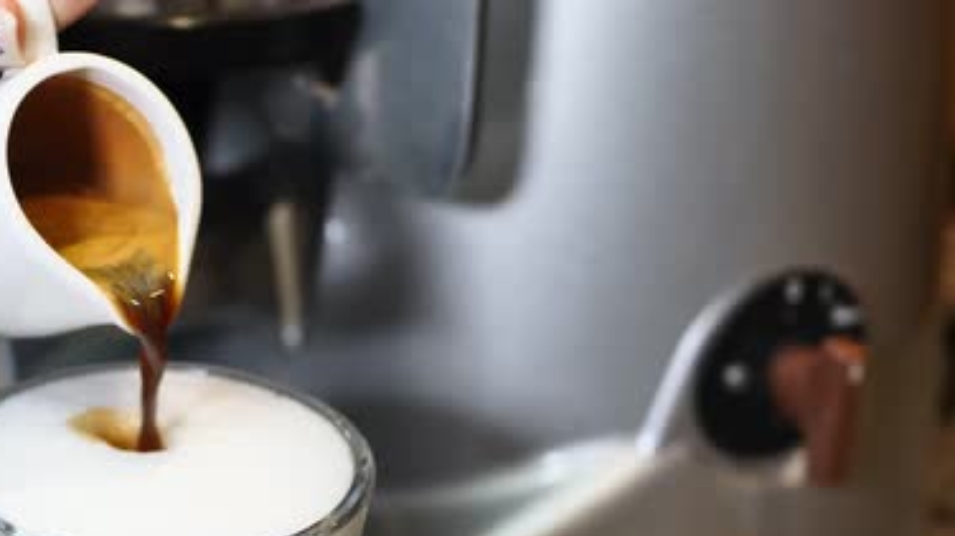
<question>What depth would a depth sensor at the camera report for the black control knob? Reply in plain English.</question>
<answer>Approximately 0.635 m.</answer>
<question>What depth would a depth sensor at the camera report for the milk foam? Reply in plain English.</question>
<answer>Approximately 0.513 m.</answer>
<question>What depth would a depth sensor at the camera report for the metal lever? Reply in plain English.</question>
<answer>Approximately 0.637 m.</answer>
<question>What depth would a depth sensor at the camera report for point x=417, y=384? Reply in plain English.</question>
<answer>Approximately 0.629 m.</answer>
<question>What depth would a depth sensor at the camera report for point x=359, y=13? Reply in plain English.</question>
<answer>Approximately 0.599 m.</answer>
